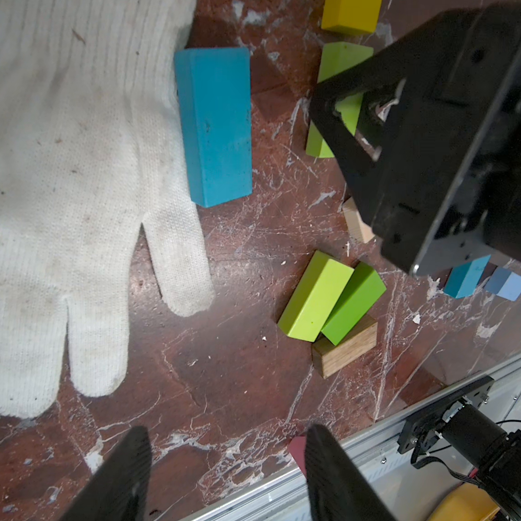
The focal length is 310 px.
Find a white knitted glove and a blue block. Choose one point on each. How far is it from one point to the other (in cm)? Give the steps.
White knitted glove: at (20, 162), depth ≈ 11.8 cm
Blue block: at (213, 72), depth ≈ 12.6 cm
Difference across the image ≈ 8.2 cm
Depth difference = 12.6 − 11.8 = 0.8 cm
Distance = √(difference across the image² + depth difference²) = √(8.2² + 0.8²) = 8.2 cm
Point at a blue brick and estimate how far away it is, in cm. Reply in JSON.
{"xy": [506, 284], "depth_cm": 35.0}
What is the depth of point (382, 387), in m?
0.354
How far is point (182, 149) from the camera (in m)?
0.144
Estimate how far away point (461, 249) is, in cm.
10.1
